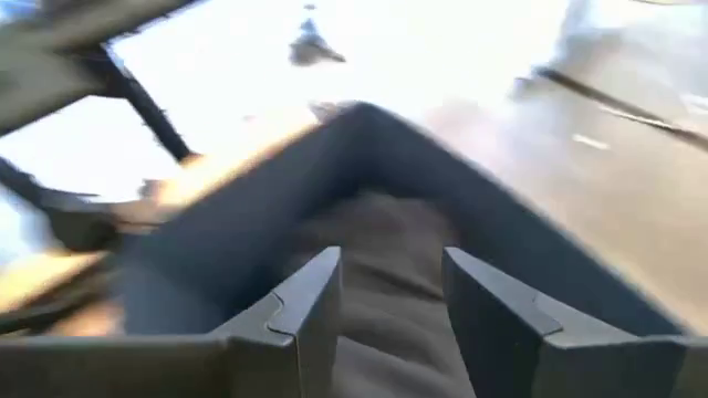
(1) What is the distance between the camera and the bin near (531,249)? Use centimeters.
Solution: 26.7
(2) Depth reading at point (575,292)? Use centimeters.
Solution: 24.2
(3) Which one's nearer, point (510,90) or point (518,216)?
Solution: point (518,216)
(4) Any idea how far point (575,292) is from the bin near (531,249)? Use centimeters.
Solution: 4.1
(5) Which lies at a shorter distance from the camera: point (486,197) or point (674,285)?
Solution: point (486,197)
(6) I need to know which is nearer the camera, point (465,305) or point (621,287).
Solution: point (465,305)
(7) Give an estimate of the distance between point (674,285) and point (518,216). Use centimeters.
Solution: 143.4
